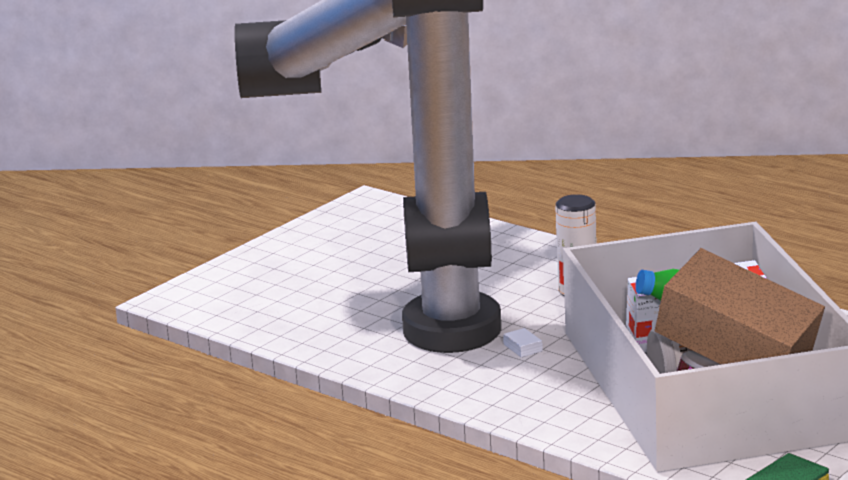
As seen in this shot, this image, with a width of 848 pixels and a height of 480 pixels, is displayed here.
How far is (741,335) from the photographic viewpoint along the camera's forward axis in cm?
241.0

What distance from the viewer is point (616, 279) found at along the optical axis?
106.64 inches

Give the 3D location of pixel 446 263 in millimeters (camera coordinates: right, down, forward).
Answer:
(29, 30, 2672)

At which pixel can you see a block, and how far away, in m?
(522, 342), 2.680 m

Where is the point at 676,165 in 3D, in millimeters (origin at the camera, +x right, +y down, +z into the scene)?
(646, -191, 5380)

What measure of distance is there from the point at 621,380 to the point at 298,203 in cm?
286.1

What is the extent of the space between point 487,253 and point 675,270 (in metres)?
0.250

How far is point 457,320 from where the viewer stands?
8.881 feet

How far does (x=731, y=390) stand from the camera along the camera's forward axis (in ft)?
7.768

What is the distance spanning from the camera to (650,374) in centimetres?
235.9

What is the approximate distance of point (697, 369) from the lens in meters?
2.353

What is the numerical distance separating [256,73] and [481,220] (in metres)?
0.357

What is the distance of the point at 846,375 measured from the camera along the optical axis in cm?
239.3

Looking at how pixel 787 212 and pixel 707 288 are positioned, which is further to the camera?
pixel 787 212

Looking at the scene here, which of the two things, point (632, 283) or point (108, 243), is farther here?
point (108, 243)

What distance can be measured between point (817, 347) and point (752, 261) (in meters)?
0.157

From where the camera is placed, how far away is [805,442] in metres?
2.416
